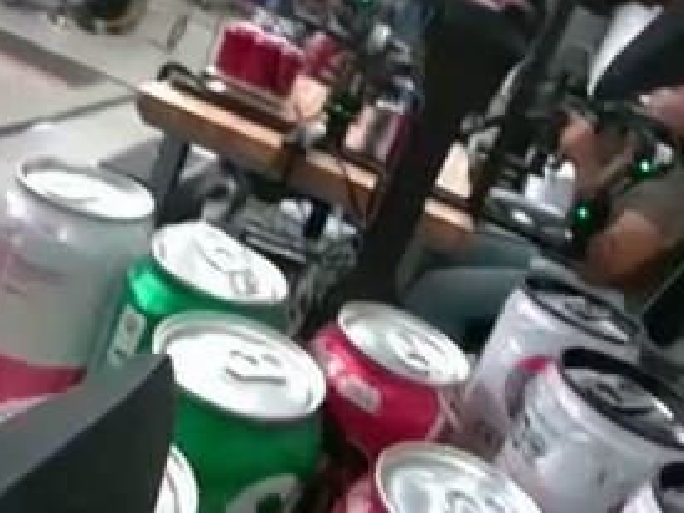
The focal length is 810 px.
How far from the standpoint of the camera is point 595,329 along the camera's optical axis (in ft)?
0.992

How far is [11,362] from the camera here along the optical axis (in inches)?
12.74

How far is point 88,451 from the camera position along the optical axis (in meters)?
0.084

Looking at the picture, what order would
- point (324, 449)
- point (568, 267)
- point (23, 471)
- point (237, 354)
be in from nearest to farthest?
1. point (23, 471)
2. point (237, 354)
3. point (324, 449)
4. point (568, 267)

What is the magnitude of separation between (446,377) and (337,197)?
147.7 centimetres

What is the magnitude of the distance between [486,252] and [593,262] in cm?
28.2

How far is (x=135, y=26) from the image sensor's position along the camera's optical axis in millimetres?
5931

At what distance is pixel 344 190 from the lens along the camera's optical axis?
1.757 meters

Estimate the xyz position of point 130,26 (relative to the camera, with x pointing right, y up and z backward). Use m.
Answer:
(-1.496, 1.639, -5.819)

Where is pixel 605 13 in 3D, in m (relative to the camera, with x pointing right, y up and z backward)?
(0.127, 0.117, -0.379)

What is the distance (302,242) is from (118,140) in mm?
1728

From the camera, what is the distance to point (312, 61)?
2.092 m

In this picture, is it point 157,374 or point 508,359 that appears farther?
point 508,359

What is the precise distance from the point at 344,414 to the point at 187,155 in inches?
64.16

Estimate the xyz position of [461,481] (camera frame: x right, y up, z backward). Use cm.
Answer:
(3.6, -6.7, -23.8)

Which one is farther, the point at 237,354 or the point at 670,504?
the point at 237,354

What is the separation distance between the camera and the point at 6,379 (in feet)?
1.071

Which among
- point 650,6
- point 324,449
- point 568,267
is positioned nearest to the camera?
point 324,449

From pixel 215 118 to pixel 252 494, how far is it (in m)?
1.599

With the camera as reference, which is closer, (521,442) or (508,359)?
(521,442)

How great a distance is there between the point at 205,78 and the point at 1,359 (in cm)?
168.1

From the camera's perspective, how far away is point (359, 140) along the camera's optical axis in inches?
73.68

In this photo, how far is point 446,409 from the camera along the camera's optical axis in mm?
295
